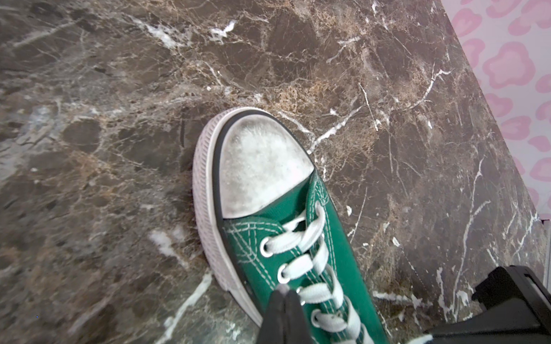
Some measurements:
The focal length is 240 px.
The z-distance from the camera to the spot at pixel (x=411, y=225) is 258mm.
From the lens, the spot at pixel (x=346, y=70) is about 260mm away.
A string stretched from the spot at pixel (x=542, y=143) to the spot at pixel (x=181, y=57) would measure 743mm.
The spot at pixel (x=542, y=143) appears at a camera distance of 510mm.
